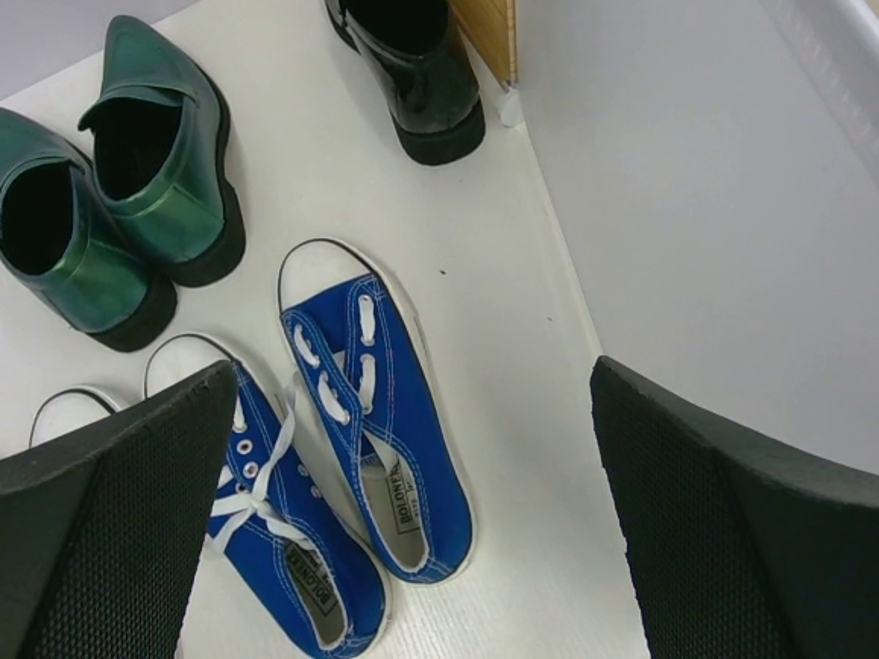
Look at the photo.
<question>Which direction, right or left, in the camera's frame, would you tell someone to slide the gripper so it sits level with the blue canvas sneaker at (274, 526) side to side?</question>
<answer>Left</answer>
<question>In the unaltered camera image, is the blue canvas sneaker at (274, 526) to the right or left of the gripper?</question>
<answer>Left</answer>
